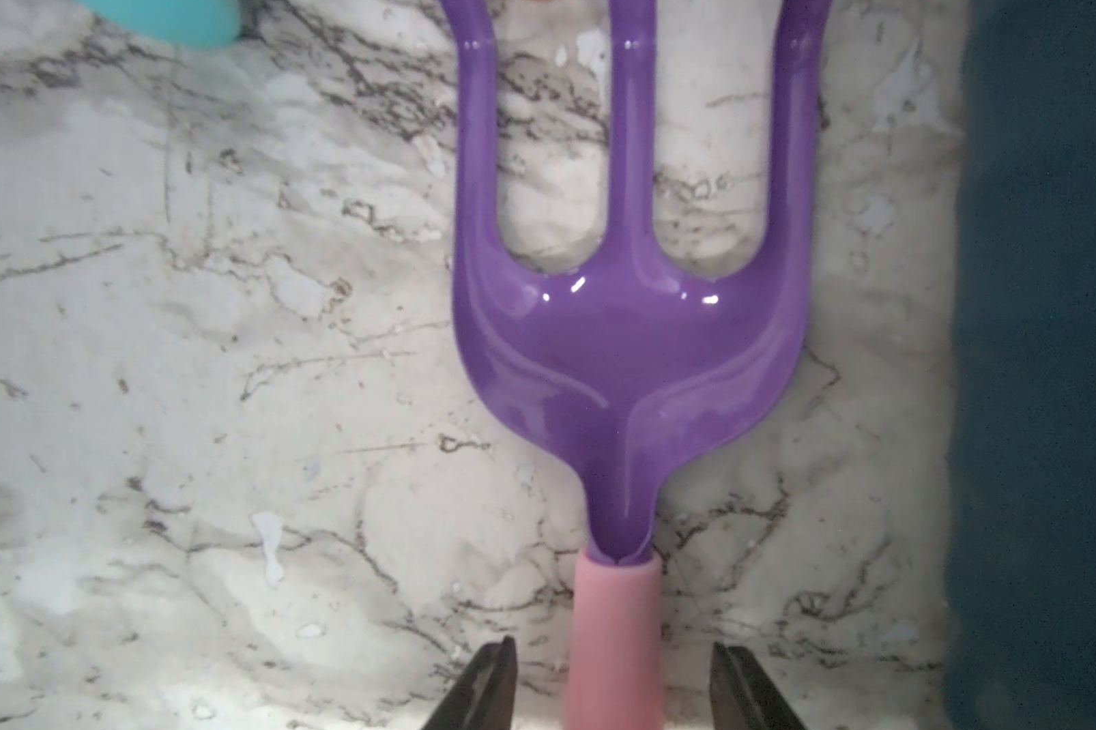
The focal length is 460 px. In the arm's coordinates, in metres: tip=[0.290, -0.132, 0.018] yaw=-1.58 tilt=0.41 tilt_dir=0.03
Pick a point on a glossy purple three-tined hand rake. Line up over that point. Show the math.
Glossy purple three-tined hand rake: pixel (629, 340)
Spot straight below the gripper: (609, 662)
Offset right in the image ≈ 0.003 m
Offset up in the image ≈ 0.062 m
Image right, in the arm's axes = (cos(yaw), sin(yaw)) = (cos(-1.58), sin(-1.58)) = (-0.009, -1.000)
Image up, in the arm's axes = (-sin(yaw), cos(yaw)) = (1.000, -0.009)
Move = offset right · image right + offset up · image up = 0.003 · (-0.009, -1.000) + 0.062 · (1.000, -0.009) = (0.062, -0.004) m
Target = tip + move = (0.290, -0.132) + (0.062, -0.004) = (0.352, -0.136) m
Length of the move = √(0.062² + (-0.004)²) = 0.062 m
Lined up already (within 0.02 m)? 0.062 ≥ 0.02, so no
